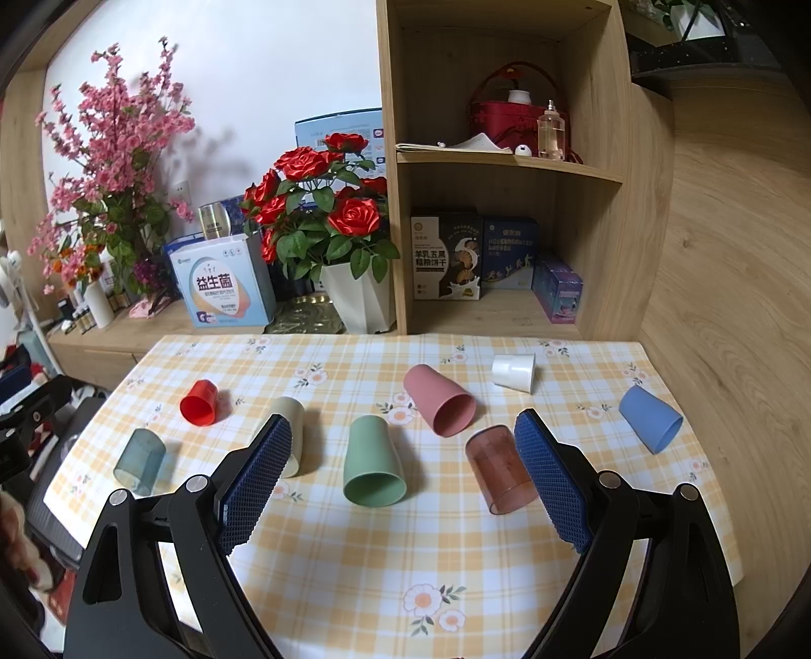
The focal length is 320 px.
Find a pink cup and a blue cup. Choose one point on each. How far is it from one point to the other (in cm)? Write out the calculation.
Pink cup: at (440, 401), depth ≈ 39.7 cm
Blue cup: at (650, 418), depth ≈ 34.3 cm
Difference across the image ≈ 32.1 cm
Depth difference = 39.7 − 34.3 = 5.4 cm
Distance = √(difference across the image² + depth difference²) = √(32.1² + 5.4²) = 32.6 cm
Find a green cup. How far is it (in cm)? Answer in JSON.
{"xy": [373, 469], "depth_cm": 31.1}
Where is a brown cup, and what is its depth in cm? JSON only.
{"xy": [500, 469], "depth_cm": 30.7}
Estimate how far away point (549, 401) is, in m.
0.464
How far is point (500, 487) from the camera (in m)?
0.290
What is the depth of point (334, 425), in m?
0.455
